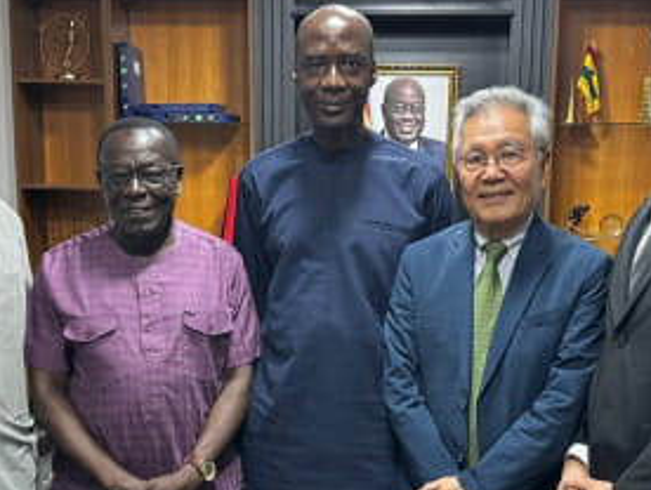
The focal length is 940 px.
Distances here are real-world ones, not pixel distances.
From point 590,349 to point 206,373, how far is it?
31.9 inches

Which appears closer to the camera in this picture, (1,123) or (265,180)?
(265,180)

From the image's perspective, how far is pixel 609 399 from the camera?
67.6 inches

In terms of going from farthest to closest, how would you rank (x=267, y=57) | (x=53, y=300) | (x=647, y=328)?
(x=267, y=57) > (x=53, y=300) > (x=647, y=328)

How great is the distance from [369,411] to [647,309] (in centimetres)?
66

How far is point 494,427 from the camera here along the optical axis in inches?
74.3

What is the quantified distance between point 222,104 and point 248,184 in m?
2.70

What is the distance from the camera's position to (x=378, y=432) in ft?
6.72

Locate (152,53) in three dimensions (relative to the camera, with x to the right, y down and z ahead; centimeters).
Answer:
(-86, -94, 491)

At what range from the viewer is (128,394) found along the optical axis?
1968 mm

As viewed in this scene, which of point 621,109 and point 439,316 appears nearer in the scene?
point 439,316

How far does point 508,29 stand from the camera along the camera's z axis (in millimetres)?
4701

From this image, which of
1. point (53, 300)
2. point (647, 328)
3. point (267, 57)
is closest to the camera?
point (647, 328)

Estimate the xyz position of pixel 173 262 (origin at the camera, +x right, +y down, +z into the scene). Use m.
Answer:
(-0.32, 0.04, 2.04)

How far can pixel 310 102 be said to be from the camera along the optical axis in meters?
2.16

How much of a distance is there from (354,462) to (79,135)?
11.0ft

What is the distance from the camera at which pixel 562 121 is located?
4.60 meters

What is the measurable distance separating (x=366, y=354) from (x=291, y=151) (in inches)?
20.2

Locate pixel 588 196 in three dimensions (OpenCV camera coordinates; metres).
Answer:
(1.30, -0.23, 4.68)

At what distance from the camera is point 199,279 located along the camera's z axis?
2041 mm

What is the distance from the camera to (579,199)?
4683mm

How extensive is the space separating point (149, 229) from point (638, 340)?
1.01 meters
